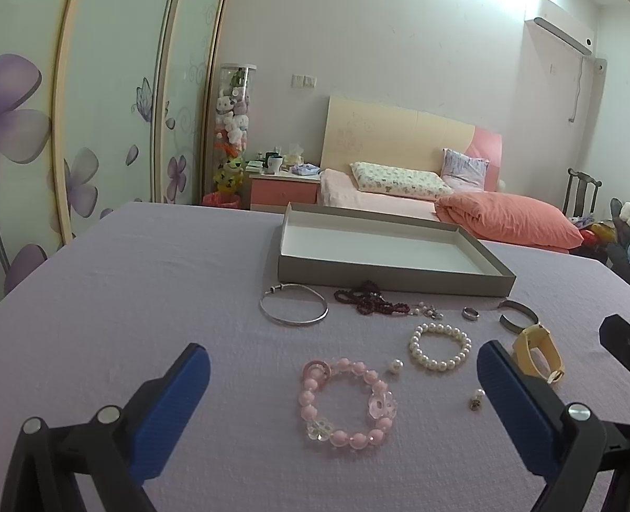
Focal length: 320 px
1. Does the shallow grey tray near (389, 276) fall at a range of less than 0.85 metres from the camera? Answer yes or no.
yes
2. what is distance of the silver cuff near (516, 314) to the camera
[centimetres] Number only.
36.5
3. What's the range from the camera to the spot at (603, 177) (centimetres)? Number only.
205.3
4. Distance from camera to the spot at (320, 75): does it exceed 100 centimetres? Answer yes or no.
yes
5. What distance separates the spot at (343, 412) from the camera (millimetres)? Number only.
222
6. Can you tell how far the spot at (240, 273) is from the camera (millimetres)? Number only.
388
